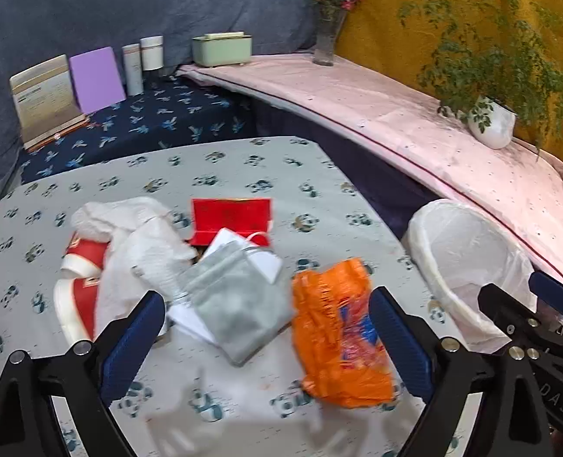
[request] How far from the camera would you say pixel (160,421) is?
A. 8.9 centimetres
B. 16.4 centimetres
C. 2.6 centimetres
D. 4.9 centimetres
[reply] B.
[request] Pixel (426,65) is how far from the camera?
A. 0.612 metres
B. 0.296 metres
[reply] A.
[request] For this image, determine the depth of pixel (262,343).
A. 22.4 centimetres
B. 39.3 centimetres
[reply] A.
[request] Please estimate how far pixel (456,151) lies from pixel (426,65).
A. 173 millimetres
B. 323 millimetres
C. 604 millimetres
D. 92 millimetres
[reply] B.
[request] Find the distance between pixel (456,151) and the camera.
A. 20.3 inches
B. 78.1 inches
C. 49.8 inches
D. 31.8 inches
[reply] A.
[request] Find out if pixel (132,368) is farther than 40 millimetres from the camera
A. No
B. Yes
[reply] B.
